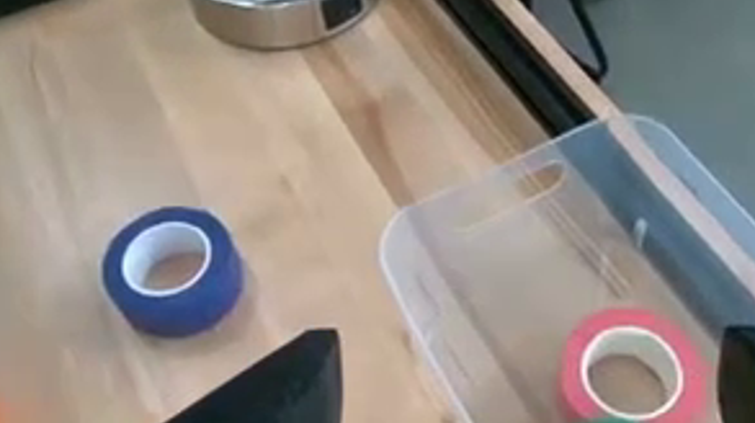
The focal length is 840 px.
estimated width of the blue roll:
0.061 m.
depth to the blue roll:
0.387 m.
